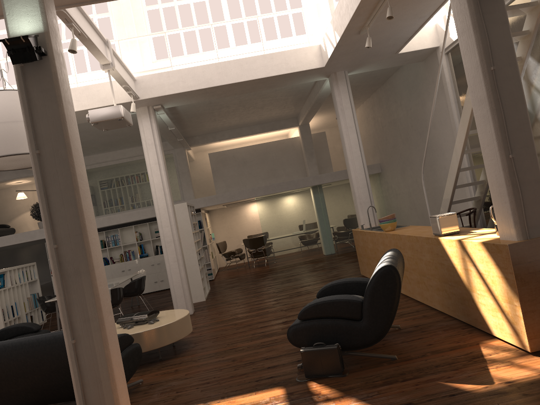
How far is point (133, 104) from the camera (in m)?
9.79
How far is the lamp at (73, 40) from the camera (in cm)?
630.6
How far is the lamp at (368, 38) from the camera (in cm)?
858.9
